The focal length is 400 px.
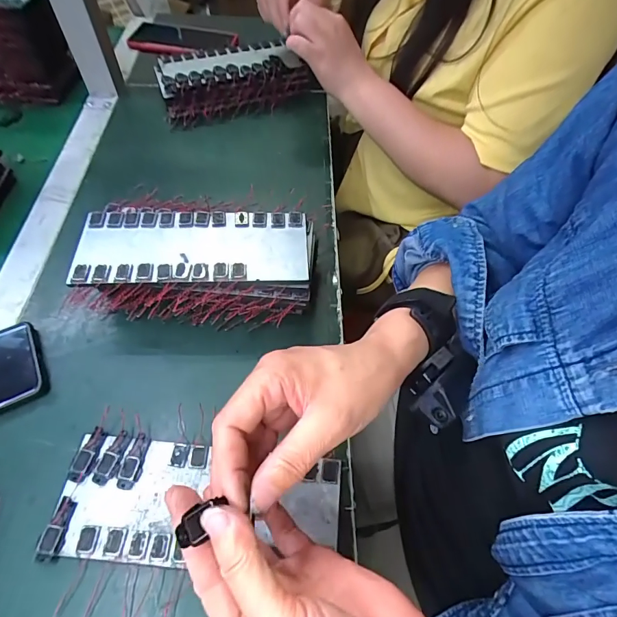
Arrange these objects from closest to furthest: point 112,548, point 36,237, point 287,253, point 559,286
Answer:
point 559,286 → point 112,548 → point 287,253 → point 36,237

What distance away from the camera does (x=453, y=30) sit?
474mm

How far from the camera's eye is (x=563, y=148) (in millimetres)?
272

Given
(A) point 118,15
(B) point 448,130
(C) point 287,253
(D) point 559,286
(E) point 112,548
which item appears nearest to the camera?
(D) point 559,286

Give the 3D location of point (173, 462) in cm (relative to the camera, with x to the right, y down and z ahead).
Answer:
(-10.2, 11.6, 30.4)

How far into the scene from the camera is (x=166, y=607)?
0.862ft

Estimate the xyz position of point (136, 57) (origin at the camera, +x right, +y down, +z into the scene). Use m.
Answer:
(-0.278, -0.404, 0.647)

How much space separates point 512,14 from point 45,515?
0.614 m

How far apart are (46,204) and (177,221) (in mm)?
201

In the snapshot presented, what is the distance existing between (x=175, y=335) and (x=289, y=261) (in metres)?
0.127

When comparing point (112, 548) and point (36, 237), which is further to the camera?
point (36, 237)

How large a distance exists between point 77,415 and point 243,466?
7.67 inches

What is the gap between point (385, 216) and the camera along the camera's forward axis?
682 millimetres

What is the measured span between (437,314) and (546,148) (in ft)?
0.461

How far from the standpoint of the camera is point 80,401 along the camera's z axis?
334 millimetres

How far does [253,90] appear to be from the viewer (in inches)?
21.97

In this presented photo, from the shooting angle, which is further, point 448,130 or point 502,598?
point 448,130

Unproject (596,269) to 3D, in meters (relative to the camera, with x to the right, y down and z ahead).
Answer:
(0.143, -0.019, 0.200)

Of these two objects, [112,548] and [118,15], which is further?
[118,15]

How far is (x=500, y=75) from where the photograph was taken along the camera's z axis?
437mm

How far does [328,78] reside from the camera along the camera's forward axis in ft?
1.585

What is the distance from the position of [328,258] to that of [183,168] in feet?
0.737

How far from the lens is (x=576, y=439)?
20.2cm
